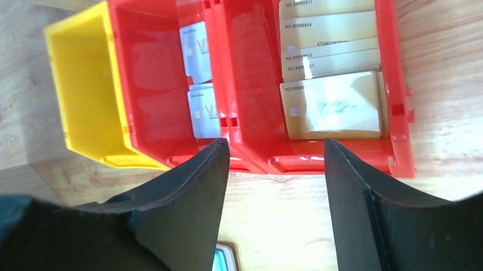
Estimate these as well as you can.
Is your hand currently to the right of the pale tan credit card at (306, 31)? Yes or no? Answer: no
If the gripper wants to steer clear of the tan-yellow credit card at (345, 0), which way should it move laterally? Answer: left
